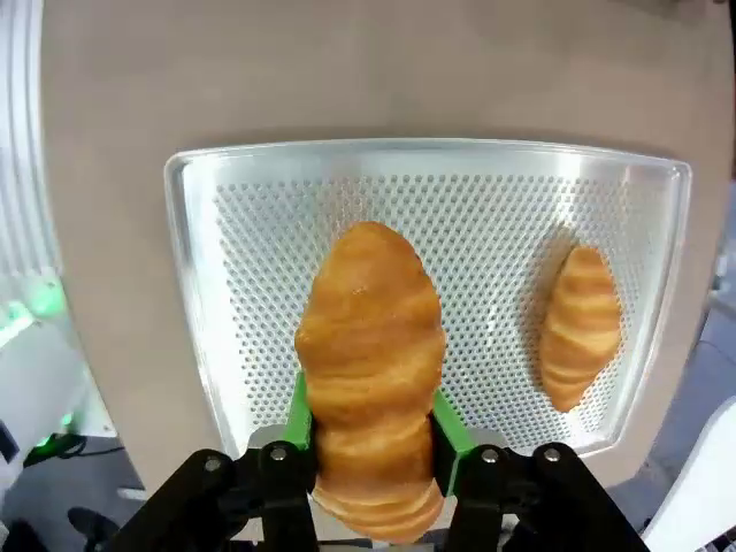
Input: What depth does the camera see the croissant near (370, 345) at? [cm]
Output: about 11.1 centimetres
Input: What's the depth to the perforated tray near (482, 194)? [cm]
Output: about 27.7 centimetres
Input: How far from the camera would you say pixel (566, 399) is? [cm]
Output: about 31.7 centimetres
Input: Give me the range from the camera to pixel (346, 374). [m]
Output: about 0.113 metres
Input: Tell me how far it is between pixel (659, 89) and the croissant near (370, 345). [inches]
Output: about 12.9 inches
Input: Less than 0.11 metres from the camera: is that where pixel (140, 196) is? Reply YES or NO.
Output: NO
